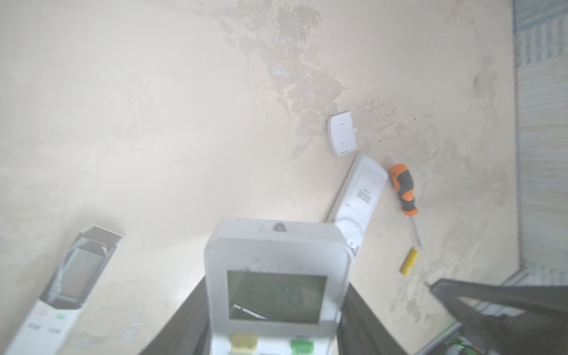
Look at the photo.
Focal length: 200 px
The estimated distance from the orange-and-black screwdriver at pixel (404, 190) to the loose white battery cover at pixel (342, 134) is 0.126 meters.
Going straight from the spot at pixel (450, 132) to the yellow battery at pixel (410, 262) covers 0.225 meters.
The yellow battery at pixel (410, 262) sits 0.322 meters from the camera.
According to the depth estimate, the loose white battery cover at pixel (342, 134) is 0.265 meters from the camera.
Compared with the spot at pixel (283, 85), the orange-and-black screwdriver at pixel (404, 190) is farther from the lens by 0.055 meters.
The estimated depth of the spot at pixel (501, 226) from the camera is 0.430 meters.
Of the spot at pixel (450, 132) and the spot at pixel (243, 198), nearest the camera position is the spot at pixel (243, 198).
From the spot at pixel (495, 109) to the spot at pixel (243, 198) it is 0.534 meters.
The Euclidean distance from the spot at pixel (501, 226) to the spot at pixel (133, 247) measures 0.675 meters.
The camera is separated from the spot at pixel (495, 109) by 0.399 meters.
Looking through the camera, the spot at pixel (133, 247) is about 0.189 meters away.
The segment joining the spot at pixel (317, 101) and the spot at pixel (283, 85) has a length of 0.049 meters.
